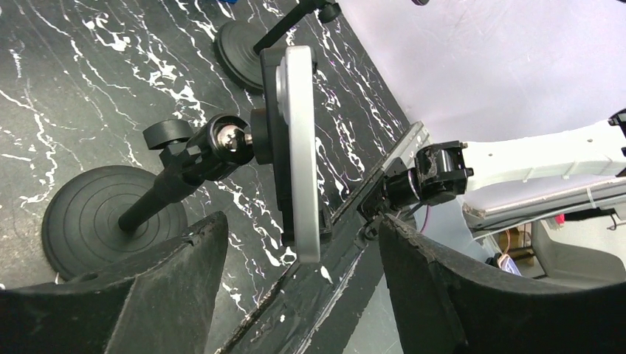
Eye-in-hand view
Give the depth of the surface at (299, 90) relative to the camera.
9.2 centimeters
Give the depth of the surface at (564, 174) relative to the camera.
45.1 centimeters
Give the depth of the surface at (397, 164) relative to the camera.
63.5 centimeters
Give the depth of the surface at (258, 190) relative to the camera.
40.1 centimeters
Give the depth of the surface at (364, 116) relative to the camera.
63.3 centimeters
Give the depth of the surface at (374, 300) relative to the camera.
47.5 centimeters
